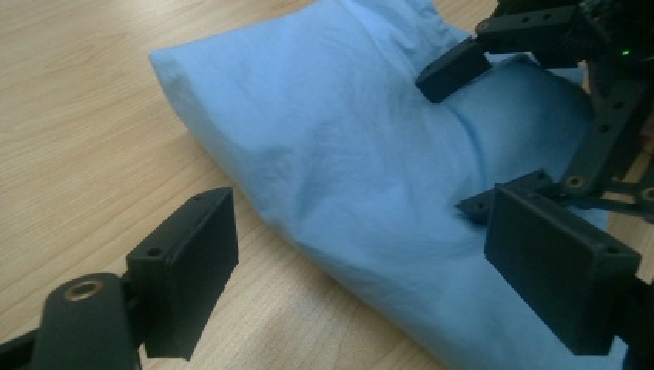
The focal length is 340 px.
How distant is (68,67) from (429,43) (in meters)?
0.251

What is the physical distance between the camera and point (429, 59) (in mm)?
211

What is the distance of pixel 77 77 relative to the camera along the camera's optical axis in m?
0.230

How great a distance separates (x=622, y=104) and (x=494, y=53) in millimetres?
86

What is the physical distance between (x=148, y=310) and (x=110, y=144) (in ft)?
0.544

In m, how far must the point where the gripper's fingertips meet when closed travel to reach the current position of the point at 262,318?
0.069

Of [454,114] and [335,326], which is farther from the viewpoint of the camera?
[454,114]

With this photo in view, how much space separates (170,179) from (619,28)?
22.1cm

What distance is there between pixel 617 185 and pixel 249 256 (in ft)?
0.468

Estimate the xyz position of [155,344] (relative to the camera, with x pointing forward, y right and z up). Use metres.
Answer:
(0.067, -0.035, -0.033)

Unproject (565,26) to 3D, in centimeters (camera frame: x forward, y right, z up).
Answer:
(15.8, 11.4, 7.5)

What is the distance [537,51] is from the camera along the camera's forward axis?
0.578 feet

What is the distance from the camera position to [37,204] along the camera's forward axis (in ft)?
0.562

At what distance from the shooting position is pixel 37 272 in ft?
0.496

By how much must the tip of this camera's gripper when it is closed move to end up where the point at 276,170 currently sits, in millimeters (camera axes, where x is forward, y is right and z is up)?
(20, -30, 12)

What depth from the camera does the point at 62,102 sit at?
8.47 inches

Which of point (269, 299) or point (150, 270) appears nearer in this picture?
point (150, 270)

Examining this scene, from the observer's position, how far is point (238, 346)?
0.135 metres

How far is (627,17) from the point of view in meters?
0.137

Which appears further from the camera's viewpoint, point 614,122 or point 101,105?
point 101,105

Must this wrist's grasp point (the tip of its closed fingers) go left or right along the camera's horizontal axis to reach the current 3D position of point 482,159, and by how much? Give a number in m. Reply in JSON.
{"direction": "right", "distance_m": 0.075}

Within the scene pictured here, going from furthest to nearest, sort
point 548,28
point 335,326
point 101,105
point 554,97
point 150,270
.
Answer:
point 101,105
point 554,97
point 548,28
point 335,326
point 150,270

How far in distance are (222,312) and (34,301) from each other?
82mm

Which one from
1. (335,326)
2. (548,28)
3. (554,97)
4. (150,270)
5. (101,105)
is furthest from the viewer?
(101,105)

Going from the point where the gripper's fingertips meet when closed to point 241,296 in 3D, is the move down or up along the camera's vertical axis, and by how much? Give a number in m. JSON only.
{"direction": "down", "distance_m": 0.043}

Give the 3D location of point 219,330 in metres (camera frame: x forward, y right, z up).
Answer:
(0.139, -0.044, -0.061)

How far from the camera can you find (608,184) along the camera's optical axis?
0.350 feet
